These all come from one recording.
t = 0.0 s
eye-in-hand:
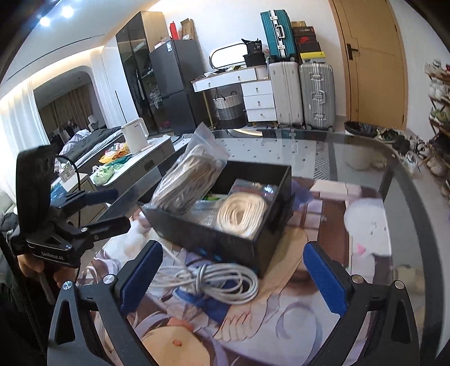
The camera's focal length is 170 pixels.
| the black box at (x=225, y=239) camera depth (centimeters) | 14.8 |
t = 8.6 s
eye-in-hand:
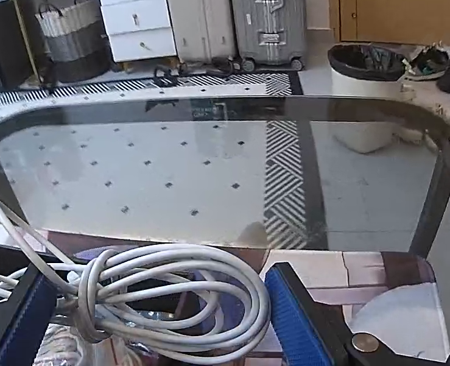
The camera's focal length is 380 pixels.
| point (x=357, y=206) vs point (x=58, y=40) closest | point (x=357, y=206) |
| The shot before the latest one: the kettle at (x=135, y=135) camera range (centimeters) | 98.2 |
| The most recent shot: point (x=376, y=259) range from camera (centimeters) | 26.3 |
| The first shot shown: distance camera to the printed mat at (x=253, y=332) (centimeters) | 12.7 |
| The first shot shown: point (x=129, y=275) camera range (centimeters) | 6.7 |
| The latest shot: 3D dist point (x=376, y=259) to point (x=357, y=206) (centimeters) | 6.6 |
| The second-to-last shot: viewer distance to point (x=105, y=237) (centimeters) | 12.5 |
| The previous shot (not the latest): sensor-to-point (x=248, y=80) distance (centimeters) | 157.0 |
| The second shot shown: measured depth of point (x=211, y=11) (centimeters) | 164.3 |
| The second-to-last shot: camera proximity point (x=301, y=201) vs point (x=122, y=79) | point (x=301, y=201) |
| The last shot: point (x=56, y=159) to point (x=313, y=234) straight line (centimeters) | 31.1 |
